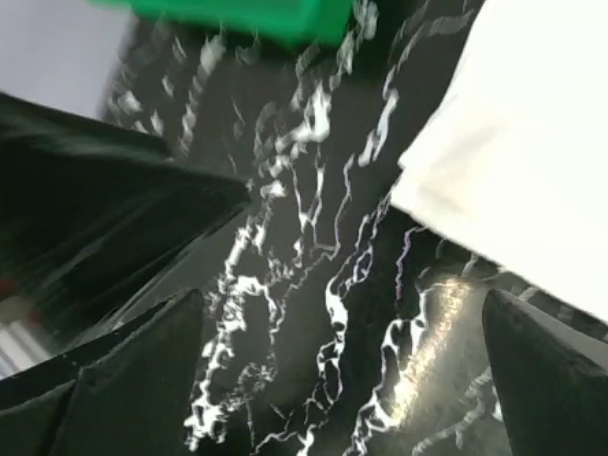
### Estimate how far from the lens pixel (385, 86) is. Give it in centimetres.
36.8 cm

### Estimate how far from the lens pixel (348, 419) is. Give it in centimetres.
37.2 cm

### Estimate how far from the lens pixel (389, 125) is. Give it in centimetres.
36.5 cm

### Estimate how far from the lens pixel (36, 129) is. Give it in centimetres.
16.6 cm

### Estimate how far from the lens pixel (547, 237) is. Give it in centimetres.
29.8 cm

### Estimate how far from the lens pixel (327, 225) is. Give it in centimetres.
38.9 cm

